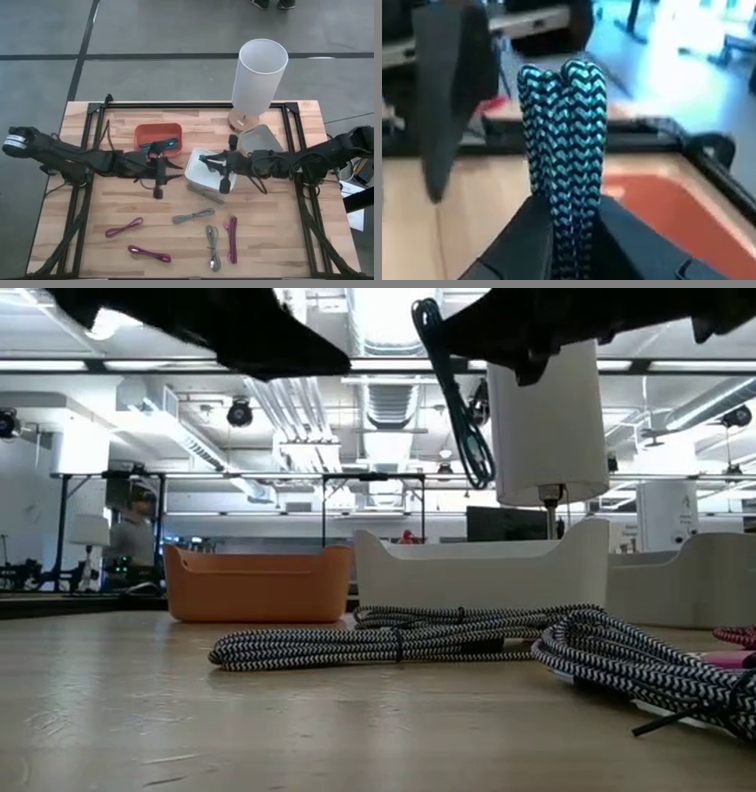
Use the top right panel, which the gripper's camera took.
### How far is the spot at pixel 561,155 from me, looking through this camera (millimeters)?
99

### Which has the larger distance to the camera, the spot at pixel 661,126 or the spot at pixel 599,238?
spot at pixel 661,126

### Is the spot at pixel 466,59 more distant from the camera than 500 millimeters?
no

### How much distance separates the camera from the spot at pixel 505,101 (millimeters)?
742

